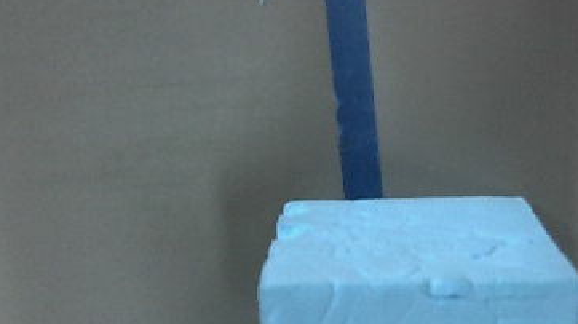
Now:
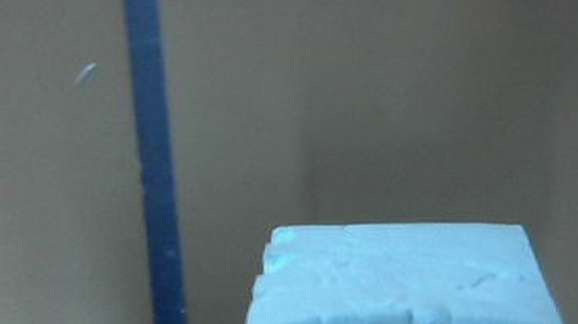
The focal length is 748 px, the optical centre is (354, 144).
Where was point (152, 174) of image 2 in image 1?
[349, 111]
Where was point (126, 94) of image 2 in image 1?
[319, 16]
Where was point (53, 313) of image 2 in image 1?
[235, 276]
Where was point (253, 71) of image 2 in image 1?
out of view
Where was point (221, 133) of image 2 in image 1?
[430, 59]
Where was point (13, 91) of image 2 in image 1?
[188, 17]
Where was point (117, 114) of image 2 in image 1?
[308, 40]
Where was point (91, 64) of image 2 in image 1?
out of view
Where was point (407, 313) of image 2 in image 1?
moved
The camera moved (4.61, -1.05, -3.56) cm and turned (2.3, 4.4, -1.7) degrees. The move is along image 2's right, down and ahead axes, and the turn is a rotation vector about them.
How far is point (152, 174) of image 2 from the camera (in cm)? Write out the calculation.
Same point in image 1: (349, 111)
Lens distortion: small
Without the rotation = (349, 111) rotated by (-2.3, -4.4, 1.7) degrees = (292, 140)
Disparity in x = 292 - 152 = 140 px
Pixels from centre = 292 - 354 = -62 px
Depth = (focal length × move right - pixels from centre × move ahead) / disparity = (748 × 4.61 - (-62) × (-3.56)) / 140 = (3448.28 - 220.72) / 140 = 3227.56 / 140 = 23.1 cm
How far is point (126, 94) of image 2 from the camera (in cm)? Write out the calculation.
Same point in image 1: (319, 16)
Lens distortion: small
Without the rotation = (319, 16) rotated by (-2.3, -4.4, 1.7) degrees = (265, 44)
Disparity in x = 265 - 126 = 139 px
Pixels from centre = 265 - 354 = -89 px
Depth = (focal length × move right - pixels from centre × move ahead) / disparity = (748 × 4.61 - (-89) × (-3.56)) / 139 = (3448.28 - 316.84) / 139 = 3131.44 / 139 = 22.5 cm
